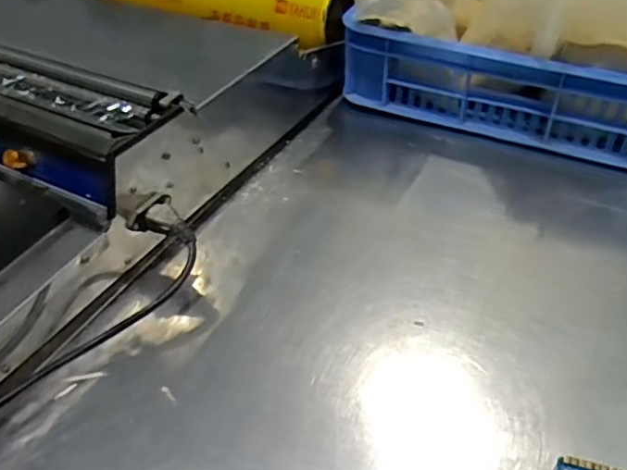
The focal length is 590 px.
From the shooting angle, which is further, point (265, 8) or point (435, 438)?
point (265, 8)

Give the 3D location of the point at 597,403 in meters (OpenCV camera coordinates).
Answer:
(0.203, 0.121, 0.420)

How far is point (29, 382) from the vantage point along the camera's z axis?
1.460 feet

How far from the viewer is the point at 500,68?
613mm

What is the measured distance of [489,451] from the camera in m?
0.385

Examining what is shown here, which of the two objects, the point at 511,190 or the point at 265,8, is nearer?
the point at 511,190

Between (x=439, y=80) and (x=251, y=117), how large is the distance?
217 mm

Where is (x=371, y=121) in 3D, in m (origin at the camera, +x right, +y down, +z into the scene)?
(0.069, -0.133, 0.694)

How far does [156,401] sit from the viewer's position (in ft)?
1.415

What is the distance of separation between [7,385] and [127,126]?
0.222 m

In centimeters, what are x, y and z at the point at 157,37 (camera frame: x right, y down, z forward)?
(-26.4, -33.6, 100.9)

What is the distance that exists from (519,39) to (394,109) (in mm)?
156

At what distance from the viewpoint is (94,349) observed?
459 millimetres

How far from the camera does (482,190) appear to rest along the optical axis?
23.37 inches

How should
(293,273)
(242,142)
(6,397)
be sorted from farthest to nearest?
(242,142)
(293,273)
(6,397)

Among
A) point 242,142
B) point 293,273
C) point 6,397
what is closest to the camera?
point 6,397

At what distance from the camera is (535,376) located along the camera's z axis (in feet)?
1.428

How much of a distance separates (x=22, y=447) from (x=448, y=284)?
0.344 metres

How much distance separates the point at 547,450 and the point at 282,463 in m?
0.175

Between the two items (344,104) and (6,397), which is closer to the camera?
(6,397)

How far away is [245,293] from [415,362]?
0.158 meters

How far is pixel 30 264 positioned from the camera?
0.473 m

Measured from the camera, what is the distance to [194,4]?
745 mm
